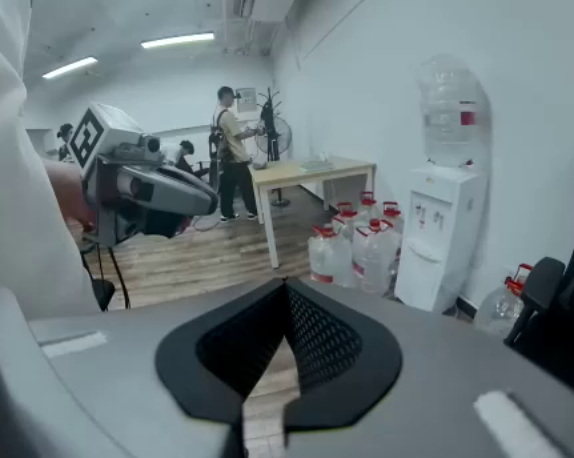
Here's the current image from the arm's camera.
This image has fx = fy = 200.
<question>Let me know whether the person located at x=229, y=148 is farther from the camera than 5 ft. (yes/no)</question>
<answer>Yes.</answer>
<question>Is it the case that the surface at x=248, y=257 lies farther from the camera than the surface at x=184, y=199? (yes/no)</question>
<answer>Yes.</answer>
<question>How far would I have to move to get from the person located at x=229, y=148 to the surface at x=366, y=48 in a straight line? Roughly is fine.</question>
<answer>They're about 7 ft apart.</answer>
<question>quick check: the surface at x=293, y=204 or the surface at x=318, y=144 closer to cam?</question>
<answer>Going with the surface at x=318, y=144.</answer>
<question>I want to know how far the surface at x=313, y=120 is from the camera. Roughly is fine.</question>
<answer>Depth: 8 ft.</answer>
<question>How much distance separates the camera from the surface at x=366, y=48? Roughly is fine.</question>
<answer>It's about 4 ft away.</answer>
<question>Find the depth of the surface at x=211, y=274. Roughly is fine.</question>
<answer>It's roughly 6 ft from the lens.</answer>
